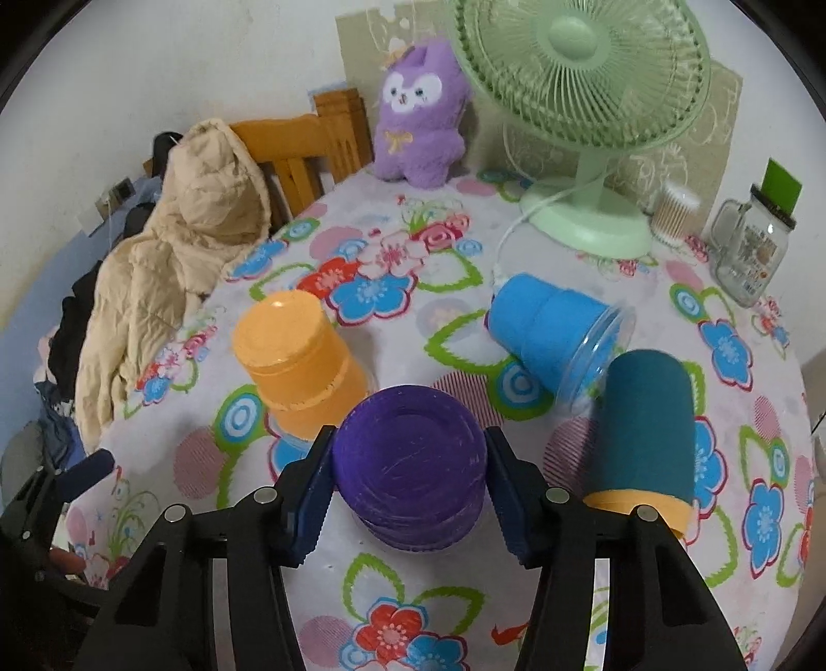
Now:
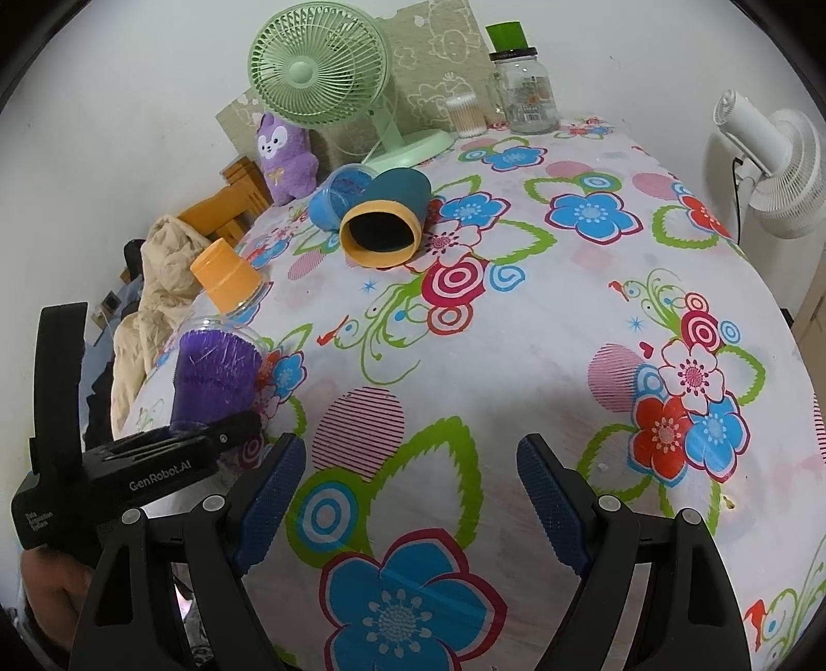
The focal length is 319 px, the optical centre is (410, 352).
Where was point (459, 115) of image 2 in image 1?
[672, 213]
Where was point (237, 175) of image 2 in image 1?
[334, 108]
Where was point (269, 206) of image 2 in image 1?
[361, 168]
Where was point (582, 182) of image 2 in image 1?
[772, 459]
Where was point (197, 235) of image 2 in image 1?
[247, 157]
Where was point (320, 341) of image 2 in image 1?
[497, 637]
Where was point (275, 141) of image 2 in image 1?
[417, 92]
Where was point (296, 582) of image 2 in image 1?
out of view
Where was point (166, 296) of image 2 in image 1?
[182, 224]
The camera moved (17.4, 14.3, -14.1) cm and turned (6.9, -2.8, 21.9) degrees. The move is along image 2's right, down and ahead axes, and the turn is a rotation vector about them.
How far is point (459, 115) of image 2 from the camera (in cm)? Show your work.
In image 1: (672, 213)
Lens distortion: too large to triangulate
Depth by eye ≈ 41.3 cm
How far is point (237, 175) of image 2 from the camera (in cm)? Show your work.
In image 1: (334, 108)
Lens distortion: too large to triangulate
Depth by eye ≈ 57.7 cm
